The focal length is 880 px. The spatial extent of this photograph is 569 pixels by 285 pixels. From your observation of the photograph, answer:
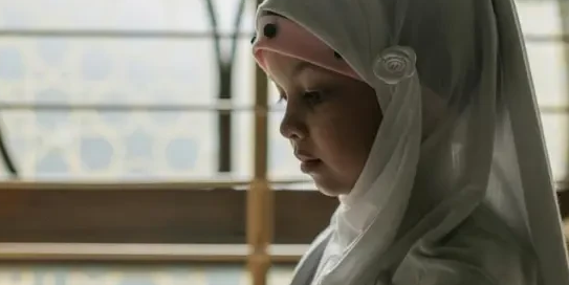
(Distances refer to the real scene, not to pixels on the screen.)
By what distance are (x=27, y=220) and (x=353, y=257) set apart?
1.31 meters

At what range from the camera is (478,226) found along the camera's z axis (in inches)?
33.0

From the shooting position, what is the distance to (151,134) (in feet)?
6.58

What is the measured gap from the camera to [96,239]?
2008 millimetres

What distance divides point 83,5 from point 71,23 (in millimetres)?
48

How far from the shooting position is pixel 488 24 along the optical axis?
0.86 meters

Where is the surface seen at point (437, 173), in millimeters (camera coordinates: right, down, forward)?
(146, 30, 863)

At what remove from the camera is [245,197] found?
6.76ft

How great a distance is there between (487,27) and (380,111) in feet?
0.41

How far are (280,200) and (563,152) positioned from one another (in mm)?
692

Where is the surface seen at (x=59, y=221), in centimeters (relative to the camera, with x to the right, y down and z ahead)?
(-52, 18, 200)

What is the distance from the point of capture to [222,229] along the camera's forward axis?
2046 mm

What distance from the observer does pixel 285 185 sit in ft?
6.69

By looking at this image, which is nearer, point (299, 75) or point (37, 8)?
point (299, 75)

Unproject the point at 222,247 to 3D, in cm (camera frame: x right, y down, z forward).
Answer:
(-14, 24, 198)

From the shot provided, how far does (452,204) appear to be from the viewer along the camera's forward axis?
830 mm

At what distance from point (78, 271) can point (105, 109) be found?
39 centimetres

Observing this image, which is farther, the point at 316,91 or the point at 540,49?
the point at 540,49

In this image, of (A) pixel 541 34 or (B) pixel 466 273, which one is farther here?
(A) pixel 541 34

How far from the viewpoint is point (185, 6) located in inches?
79.0

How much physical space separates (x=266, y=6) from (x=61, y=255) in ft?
4.05
